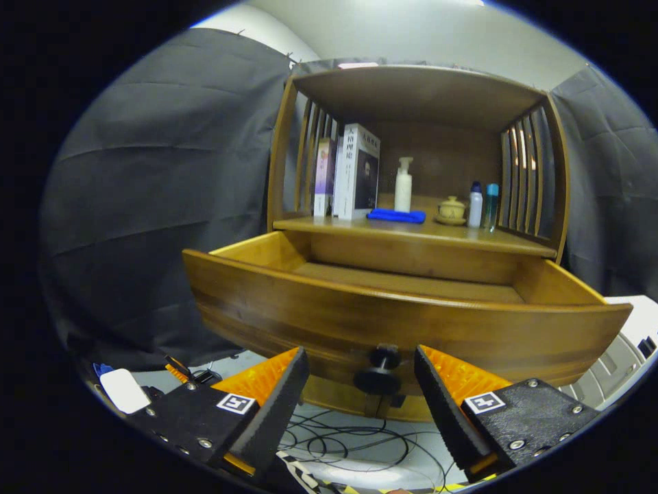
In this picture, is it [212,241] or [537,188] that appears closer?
[537,188]

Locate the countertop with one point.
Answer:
[505, 240]

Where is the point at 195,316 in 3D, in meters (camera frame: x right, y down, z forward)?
(-0.614, 0.341, 0.832)

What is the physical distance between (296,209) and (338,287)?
14.27 inches

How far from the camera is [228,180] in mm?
887

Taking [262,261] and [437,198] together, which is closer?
[262,261]

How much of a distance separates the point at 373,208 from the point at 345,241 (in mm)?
179

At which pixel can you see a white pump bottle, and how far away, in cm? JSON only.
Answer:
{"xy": [403, 185], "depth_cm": 54.3}

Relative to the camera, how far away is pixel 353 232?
1.205 ft

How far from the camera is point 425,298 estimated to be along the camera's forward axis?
0.151 m

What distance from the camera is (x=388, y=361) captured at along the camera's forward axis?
161 mm

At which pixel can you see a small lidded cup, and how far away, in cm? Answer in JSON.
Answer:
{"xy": [452, 209], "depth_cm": 48.8}

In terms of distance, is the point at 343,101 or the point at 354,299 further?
the point at 343,101

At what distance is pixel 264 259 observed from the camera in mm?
389

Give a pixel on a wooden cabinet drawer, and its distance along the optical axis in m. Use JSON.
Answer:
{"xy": [395, 322], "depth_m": 0.163}

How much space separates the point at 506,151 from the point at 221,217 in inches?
42.63

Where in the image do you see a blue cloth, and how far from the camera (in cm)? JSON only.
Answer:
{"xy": [397, 215], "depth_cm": 51.7}

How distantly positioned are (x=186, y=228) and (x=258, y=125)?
0.666 m

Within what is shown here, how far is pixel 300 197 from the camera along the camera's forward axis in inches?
19.93

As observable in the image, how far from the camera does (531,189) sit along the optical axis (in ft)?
1.102

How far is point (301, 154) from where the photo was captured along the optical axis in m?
0.473

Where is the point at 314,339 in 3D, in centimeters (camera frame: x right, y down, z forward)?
(-1.6, 10.3, 20.2)
